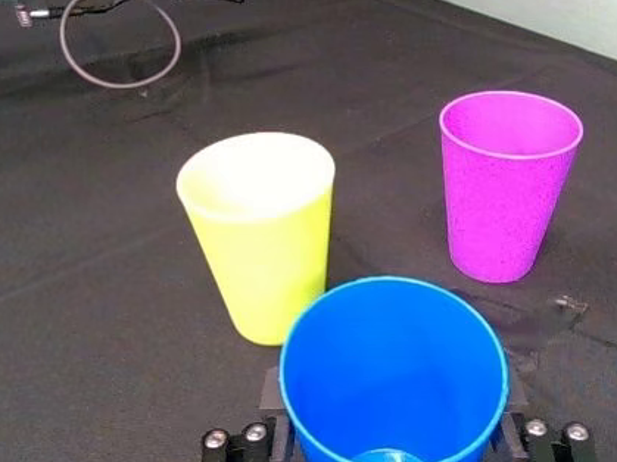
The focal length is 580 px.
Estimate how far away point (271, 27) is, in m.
0.606
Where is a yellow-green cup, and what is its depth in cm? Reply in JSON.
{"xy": [254, 190], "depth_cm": 26.3}
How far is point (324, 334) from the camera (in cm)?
17.6
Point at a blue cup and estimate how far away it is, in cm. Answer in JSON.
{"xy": [395, 370], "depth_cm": 18.6}
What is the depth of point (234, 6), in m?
0.662
